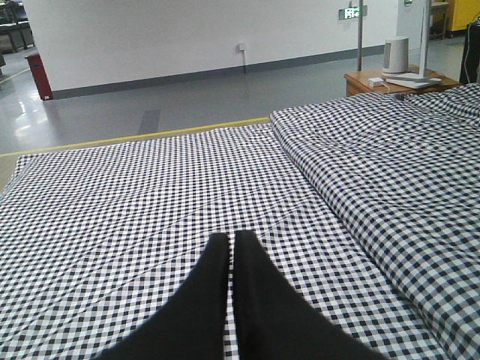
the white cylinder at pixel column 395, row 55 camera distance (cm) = 191.7
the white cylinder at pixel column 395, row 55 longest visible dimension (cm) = 17.8
